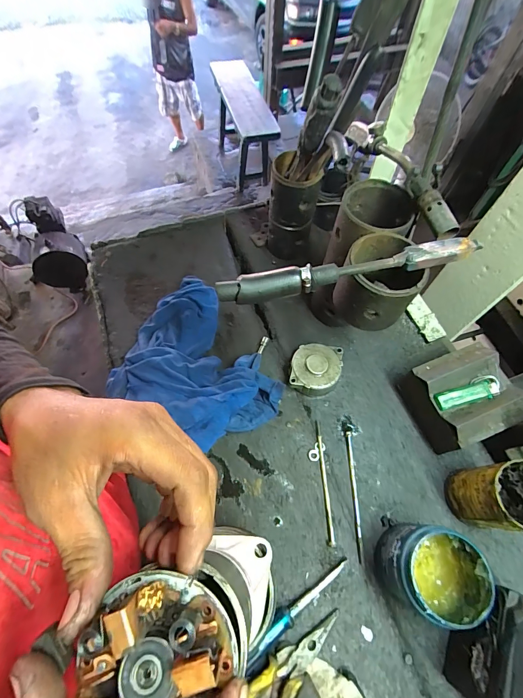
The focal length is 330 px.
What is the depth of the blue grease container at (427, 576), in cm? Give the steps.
Opposite edges: (380, 535), (491, 610)
Actual span parallel to the image plane ≈ 15.6 cm
Span in pixels = √((491 − 380)² + (610 − 535)²) = 134 px
Depth = focal length × actual span / span in pixels = 330 × 15.6 / 134 = 38.4 cm
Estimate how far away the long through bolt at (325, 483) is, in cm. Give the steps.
Opposite edges: (317, 422), (331, 547)
Actual span parallel to the image plane ≈ 18.0 cm
Span in pixels = √((331 − 317)² + (547 − 422)²) = 126 px
Depth = focal length × actual span / span in pixels = 330 × 18.0 / 126 = 47.1 cm
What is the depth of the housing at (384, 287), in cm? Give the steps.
Opposite edges: (400, 236), (359, 329)
Actual span parallel to the image plane ≈ 12.0 cm
Span in pixels = √((400 − 359)² + (329 − 236)²) = 102 px
Depth = focal length × actual span / span in pixels = 330 × 12.0 / 102 = 38.8 cm
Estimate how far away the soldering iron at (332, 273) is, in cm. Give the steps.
Opposite edges: (217, 295), (481, 246)
Actual span parallel to the image plane ≈ 28.3 cm
Span in pixels = √((481 − 217)² + (295 − 246)²) = 269 px
Depth = focal length × actual span / span in pixels = 330 × 28.3 / 269 = 34.7 cm
